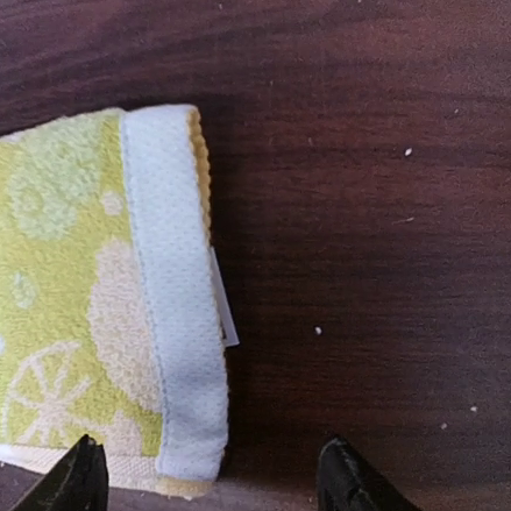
how to center the jaws on the towel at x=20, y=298? left or right, up or down, how much
I need it in cm. Answer: 5.9 cm left; 2.6 cm up
The towel — depth? I need it in cm. Answer: approximately 11.4 cm
